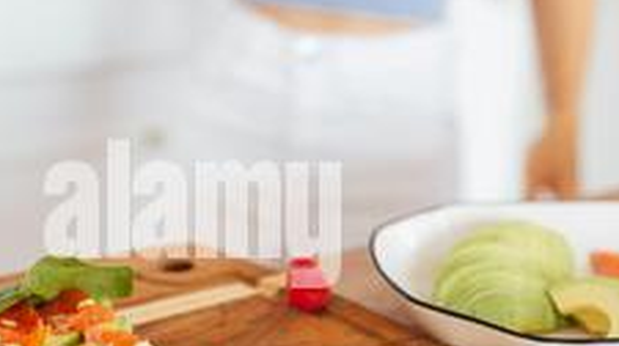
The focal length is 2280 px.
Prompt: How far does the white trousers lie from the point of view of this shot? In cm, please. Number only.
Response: 310

